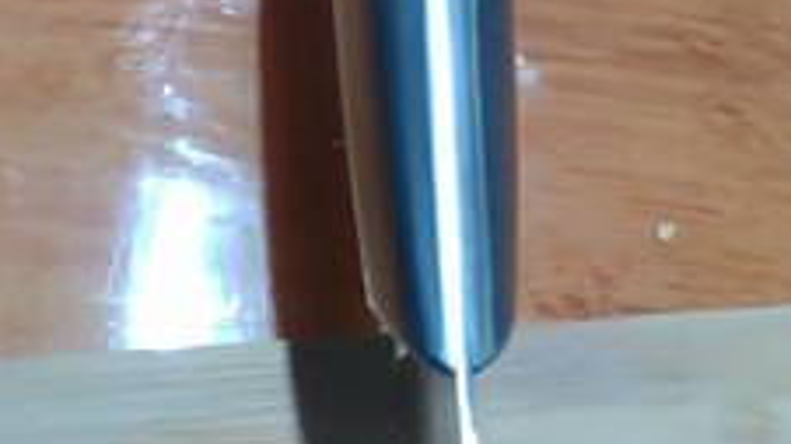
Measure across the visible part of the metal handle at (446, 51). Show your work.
Physical span: about 2.0 cm
Endpoints: (339, 57), (511, 48)
Span in pixels = sqrt((511 - 339)^2 + (57 - 48)^2) = 172 px
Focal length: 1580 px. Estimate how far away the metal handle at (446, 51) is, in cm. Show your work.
Depth = focal length * physical span / span in pixels = 1580 * 2.0 / 172 = 18.4 cm
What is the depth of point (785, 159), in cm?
32.3
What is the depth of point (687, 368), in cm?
30.1
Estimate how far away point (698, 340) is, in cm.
30.2
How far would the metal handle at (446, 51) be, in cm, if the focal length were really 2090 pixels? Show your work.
Depth = focal length * physical span / span in pixels = 2090 * 2.0 / 172 = 24.3 cm
